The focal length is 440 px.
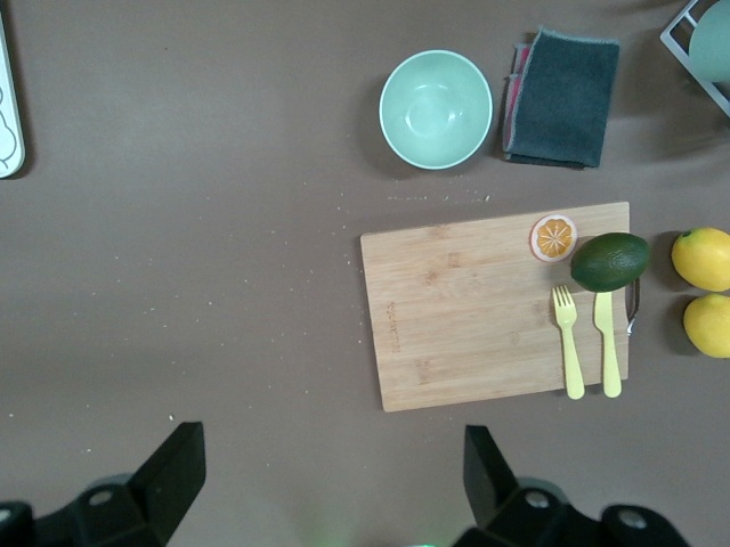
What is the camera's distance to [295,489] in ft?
2.046

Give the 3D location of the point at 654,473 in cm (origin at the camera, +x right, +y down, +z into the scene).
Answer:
(41.1, 28.5, 62.8)

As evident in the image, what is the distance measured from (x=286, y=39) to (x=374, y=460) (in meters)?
0.550

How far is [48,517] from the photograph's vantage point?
0.105 metres

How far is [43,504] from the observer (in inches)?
24.39

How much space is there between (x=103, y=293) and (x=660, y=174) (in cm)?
70.9

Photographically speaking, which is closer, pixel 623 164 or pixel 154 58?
pixel 154 58

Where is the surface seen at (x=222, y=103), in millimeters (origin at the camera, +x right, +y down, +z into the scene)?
(-168, -200, 508)

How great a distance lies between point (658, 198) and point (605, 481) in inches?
15.83

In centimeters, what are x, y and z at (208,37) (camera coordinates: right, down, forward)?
(-18.0, -26.9, 49.3)

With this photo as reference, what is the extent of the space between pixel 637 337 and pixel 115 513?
2.087 feet

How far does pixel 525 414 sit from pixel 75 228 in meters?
0.629

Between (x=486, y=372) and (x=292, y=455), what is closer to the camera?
(x=486, y=372)

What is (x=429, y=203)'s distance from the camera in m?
0.538

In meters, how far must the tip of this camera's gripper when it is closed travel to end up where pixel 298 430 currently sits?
0.473

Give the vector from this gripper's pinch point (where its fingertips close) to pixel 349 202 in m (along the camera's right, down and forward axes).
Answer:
(-0.011, -0.148, 0.372)

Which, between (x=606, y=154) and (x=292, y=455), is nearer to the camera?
(x=606, y=154)

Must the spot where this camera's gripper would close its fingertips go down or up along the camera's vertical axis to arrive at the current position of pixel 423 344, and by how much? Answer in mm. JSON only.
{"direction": "down", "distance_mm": 29}

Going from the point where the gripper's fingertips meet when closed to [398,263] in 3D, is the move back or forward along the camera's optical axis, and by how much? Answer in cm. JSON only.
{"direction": "forward", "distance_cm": 37.6}

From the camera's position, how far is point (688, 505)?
64.0 cm

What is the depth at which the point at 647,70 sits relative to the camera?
1.671 feet

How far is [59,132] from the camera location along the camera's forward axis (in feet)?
1.679

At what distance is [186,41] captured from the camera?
0.493 meters

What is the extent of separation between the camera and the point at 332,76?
50.5 cm

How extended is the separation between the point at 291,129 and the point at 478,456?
0.465 m
